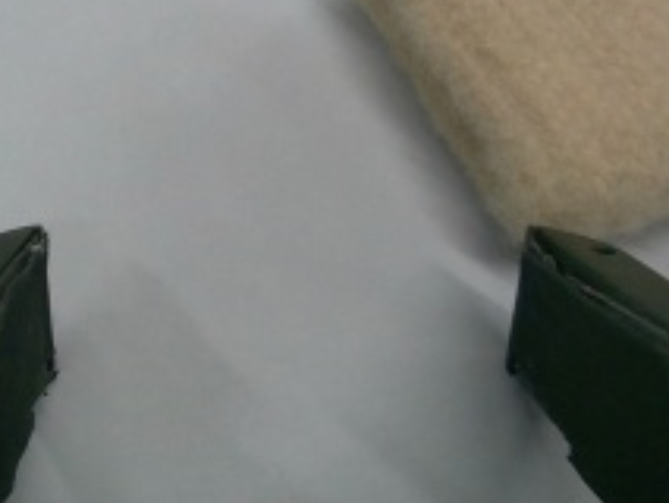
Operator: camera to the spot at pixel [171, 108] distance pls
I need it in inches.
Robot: 5.0in
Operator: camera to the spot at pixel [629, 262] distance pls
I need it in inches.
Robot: 3.4in
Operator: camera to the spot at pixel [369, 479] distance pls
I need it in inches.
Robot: 4.0in
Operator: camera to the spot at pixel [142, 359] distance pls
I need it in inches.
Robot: 4.1in
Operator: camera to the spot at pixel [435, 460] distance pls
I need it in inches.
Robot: 4.1in
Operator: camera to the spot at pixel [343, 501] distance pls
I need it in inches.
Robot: 3.9in
